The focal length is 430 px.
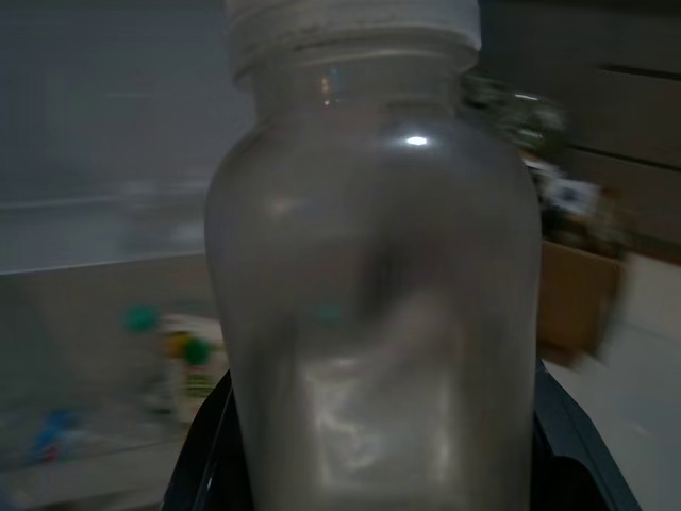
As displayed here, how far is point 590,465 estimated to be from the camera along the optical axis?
63mm

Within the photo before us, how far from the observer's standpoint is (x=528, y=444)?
73 millimetres

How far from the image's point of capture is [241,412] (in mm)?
73

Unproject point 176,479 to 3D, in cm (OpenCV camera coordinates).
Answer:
(-2.5, 3.5, 6.5)

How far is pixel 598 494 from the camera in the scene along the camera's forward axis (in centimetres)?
6.2

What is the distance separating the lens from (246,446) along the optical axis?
71 mm

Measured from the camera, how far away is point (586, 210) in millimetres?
990

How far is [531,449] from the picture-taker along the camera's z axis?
7.3cm

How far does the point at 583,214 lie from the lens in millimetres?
980

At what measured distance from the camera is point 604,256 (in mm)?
928
